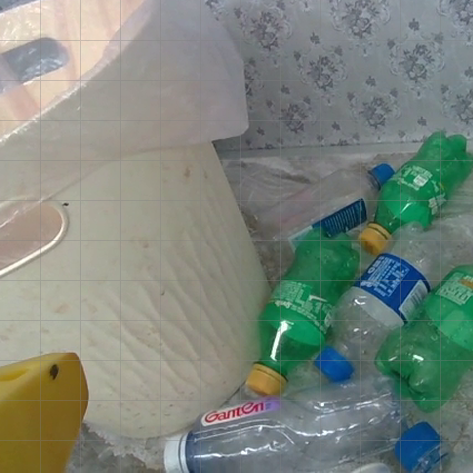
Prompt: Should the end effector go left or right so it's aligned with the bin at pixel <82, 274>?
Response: Left.

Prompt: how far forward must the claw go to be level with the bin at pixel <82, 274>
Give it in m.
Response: 0.123 m.

